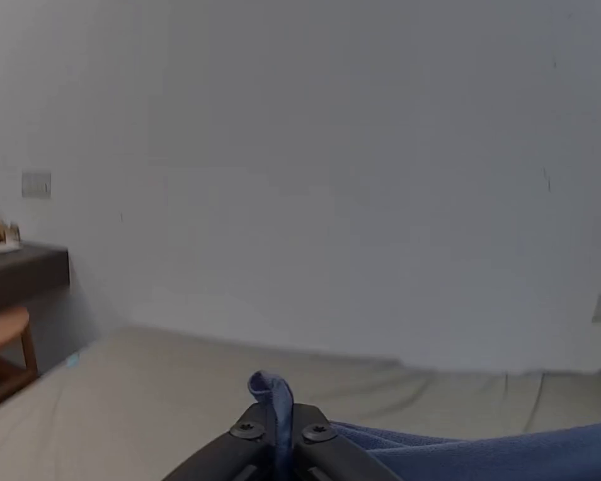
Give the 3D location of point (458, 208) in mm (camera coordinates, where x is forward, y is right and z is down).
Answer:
(996, 467, -96)

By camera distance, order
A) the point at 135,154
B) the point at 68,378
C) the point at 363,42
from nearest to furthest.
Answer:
the point at 68,378, the point at 363,42, the point at 135,154

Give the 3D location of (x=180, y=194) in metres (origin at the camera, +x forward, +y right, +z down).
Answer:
(1.090, -0.379, -0.147)

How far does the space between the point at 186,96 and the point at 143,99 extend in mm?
160

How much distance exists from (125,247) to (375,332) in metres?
0.884

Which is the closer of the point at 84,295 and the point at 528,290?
the point at 528,290

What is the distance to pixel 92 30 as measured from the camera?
104.3 cm

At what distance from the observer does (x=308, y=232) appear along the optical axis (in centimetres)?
105.9

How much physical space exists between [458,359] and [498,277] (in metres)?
0.295

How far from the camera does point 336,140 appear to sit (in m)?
1.011

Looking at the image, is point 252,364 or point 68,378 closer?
point 68,378

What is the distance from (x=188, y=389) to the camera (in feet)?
2.779

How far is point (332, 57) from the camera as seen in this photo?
97.7cm

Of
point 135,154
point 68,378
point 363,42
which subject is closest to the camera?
point 68,378

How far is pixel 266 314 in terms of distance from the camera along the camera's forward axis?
1.115m

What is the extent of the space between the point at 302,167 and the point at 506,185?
2.043 feet

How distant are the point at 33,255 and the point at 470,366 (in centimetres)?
155.7

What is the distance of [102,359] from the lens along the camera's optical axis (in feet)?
3.013

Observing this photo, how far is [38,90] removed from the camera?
110.1 cm

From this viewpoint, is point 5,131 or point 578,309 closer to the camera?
point 578,309

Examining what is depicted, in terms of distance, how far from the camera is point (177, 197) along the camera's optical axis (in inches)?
43.00

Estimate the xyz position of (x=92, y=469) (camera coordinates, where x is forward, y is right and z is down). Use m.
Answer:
(0.513, -0.393, 0.434)

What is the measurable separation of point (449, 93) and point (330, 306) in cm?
73.8
